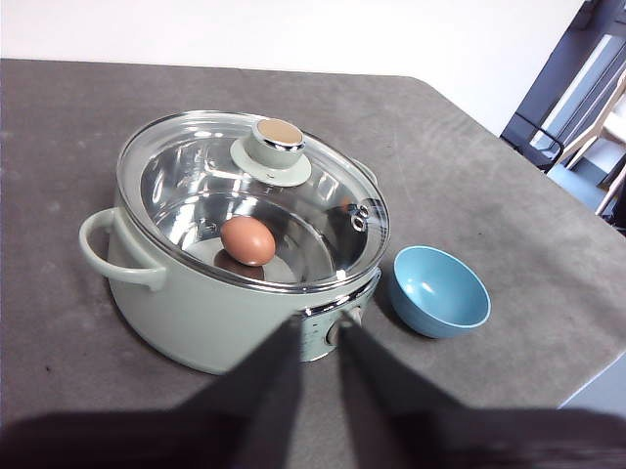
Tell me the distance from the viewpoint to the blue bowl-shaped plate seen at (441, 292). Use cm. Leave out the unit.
54.2
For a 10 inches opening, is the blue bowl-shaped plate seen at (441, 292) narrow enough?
Yes
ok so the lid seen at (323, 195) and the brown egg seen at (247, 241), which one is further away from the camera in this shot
lid
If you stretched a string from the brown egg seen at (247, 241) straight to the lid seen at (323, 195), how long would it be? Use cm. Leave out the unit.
10.6
